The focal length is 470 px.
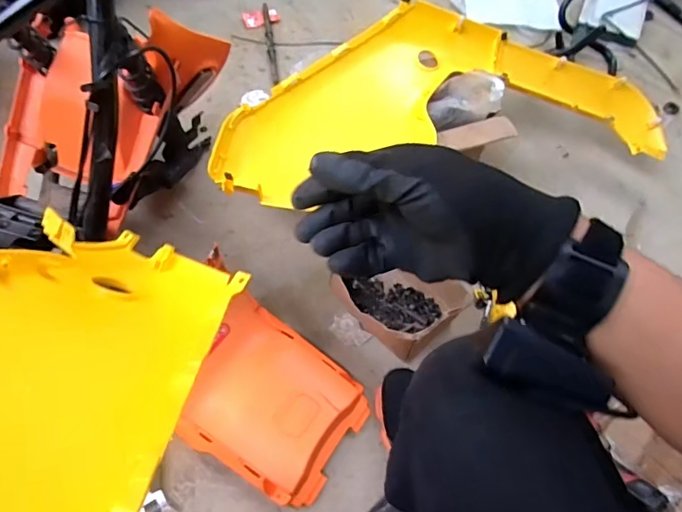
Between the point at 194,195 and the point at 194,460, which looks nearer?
the point at 194,460

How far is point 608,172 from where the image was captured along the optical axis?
1066mm

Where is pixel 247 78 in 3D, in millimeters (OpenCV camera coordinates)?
(-223, -418, 1124)

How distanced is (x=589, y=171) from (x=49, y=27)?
1.072 meters

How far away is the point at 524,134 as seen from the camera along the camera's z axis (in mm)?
1131

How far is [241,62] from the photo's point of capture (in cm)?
113.4

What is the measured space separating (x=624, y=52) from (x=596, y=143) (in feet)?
1.187

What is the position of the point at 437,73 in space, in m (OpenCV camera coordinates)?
(0.170, -0.323, 0.862)

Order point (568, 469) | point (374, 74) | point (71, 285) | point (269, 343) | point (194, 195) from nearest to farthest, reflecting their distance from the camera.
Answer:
point (568, 469)
point (71, 285)
point (269, 343)
point (374, 74)
point (194, 195)

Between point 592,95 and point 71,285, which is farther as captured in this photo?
point 592,95

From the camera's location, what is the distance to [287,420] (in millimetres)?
671

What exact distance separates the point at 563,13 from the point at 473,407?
1.325 metres

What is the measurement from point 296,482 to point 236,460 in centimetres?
9.2

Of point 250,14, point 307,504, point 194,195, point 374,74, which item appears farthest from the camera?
point 250,14

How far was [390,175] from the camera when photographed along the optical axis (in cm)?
26.2

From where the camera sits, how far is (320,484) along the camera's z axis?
668mm

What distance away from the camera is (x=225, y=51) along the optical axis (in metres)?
0.802

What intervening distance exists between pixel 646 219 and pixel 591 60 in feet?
1.701

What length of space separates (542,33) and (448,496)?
1.311 meters

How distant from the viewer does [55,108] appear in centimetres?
76.5

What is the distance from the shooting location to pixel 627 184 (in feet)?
3.460

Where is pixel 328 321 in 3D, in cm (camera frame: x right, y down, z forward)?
(-2.3, 11.3, 81.0)

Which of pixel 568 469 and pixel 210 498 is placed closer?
pixel 568 469
